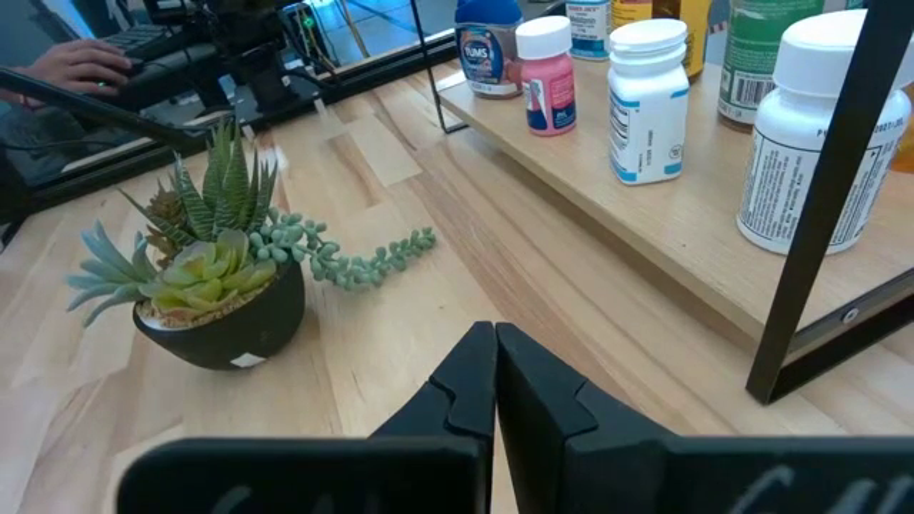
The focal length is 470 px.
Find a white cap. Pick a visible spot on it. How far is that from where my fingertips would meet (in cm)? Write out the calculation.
Where the fingertips would meet: pixel (500, 339), depth ~ 10.9 cm
White cap: pixel (544, 34), depth ~ 31.9 cm
Ahead = object depth - fingertip depth = 31.9 - 10.9 = 21.0 cm
Right of the fingertips ~ 5.1 cm
Down from the fingertips ~ -17.4 cm
Total distance = sqrt(ahead**2 + right**2 + down**2) = sqrt(21.0**2 + 5.1**2 + (-17.4)**2) = 27.7 cm
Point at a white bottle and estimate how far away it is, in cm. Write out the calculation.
Pixel: (649, 80)
Opposite edges: (610, 102), (687, 100)
Span in pixels = sqrt((687 - 610)**2 + (102 - 100)**2) = 77 px
Actual span ~ 4.1 cm
Distance from the camera = focal length * actual span / span in pixels = 470 * 4.1 / 77 = 25.0 cm
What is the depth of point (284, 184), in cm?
51.2
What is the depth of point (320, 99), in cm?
68.4
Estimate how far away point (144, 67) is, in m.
0.938
